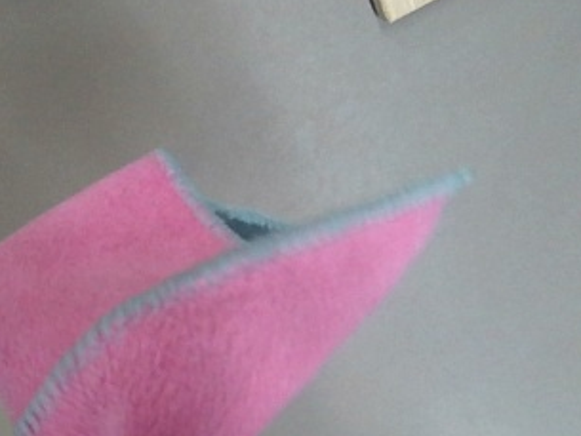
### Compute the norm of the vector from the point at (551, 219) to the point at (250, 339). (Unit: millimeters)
They're about 482 mm apart.

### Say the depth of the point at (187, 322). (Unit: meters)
Its depth is about 0.147 m.

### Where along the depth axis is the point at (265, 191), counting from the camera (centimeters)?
Around 51.3 cm.

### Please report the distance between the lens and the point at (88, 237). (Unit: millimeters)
About 196 mm.

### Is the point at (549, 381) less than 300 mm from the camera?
no

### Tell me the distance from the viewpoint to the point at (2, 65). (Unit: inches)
Estimated at 17.1 in.

